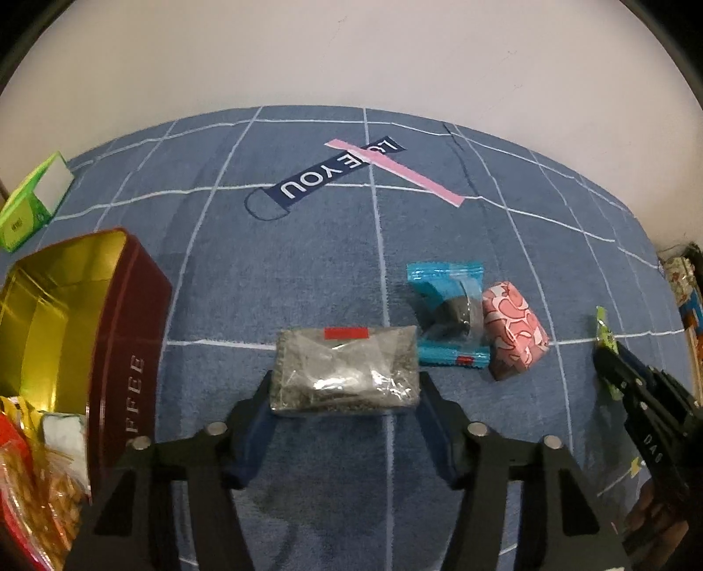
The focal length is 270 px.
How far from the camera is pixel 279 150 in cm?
21.3

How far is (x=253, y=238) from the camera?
0.164 m

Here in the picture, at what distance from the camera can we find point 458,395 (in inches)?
5.00

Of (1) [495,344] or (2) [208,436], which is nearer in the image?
(2) [208,436]

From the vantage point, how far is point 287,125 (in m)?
0.237

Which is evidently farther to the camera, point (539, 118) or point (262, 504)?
point (539, 118)

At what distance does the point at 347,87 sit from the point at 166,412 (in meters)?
0.361

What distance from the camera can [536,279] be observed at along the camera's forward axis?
0.169 m

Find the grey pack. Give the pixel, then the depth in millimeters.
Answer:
[345, 371], 102 millimeters

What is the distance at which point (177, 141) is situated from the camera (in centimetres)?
22.4

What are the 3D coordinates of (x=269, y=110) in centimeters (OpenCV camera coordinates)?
(-9.4, -23.4, 25.7)

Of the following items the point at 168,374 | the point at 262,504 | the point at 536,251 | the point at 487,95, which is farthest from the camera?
the point at 487,95

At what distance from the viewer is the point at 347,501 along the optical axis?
0.100 m

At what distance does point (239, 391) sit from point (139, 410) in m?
0.056

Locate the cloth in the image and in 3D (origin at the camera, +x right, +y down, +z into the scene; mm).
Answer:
(308, 264), at (-23, -23, 157)

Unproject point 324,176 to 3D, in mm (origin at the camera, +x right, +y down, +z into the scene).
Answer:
(-18, -99, 196)

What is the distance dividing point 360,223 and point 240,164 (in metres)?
0.125

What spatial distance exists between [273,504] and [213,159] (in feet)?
0.876

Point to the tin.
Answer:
(128,334)

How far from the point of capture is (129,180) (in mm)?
192
